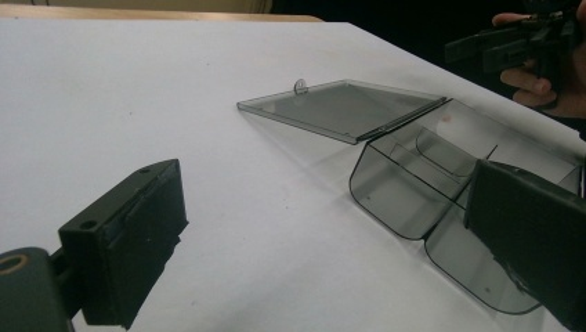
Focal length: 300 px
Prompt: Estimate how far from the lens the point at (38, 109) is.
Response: approx. 0.200 m

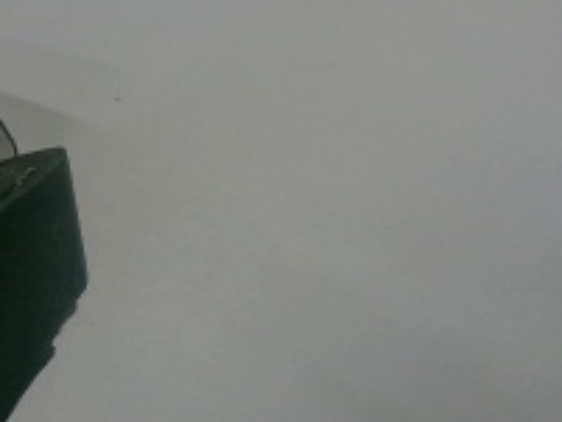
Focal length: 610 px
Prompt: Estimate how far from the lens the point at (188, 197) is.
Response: approx. 0.221 m

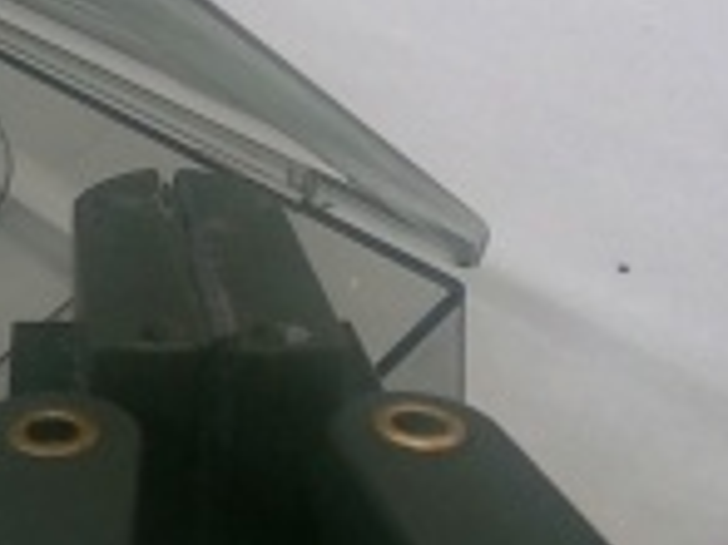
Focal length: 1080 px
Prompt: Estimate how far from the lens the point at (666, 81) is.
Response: approx. 0.242 m

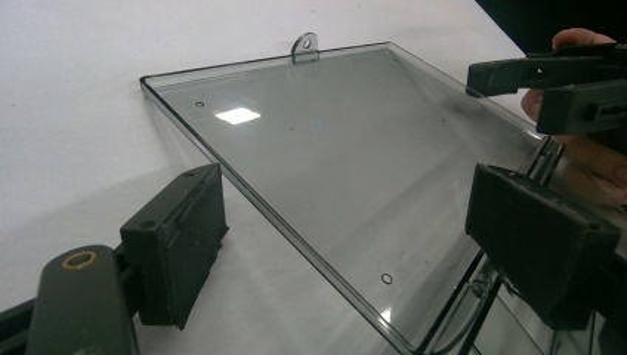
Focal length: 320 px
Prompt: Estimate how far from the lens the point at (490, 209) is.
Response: approx. 0.085 m

